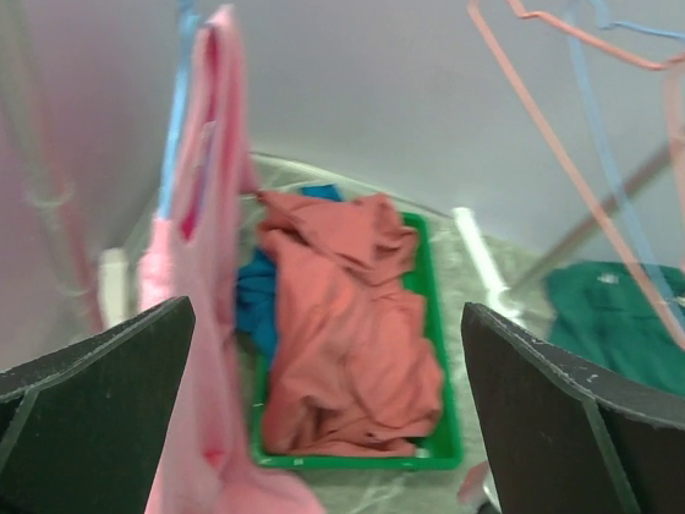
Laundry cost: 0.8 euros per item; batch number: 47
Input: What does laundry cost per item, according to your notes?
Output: 0.8 euros
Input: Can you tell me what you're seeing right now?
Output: I see crumpled reddish and blue cloths in a green tray between my dark gripper fingers, with a pink cloth hanging on the left and thin orange and blue hanger-like pieces at the upper right.
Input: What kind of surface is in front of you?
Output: It is a pale grey, slightly mottled flat surface with a plain grey wall or panel behind it.
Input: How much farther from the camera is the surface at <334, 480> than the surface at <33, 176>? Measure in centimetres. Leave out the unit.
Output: 31.0
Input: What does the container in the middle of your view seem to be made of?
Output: Plastic
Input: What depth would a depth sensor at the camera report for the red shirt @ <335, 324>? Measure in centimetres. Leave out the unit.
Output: 54.0
